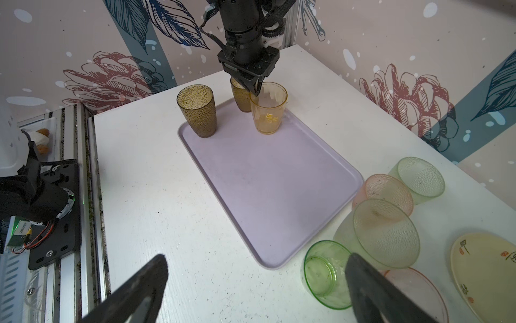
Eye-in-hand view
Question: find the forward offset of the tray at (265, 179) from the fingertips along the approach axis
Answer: approximately 0.268 m

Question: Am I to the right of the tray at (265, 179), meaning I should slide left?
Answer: nope

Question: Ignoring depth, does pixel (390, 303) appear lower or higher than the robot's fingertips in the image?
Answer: lower

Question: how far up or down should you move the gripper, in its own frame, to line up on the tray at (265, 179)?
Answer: 0.126 m down

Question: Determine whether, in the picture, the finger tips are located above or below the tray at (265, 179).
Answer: below

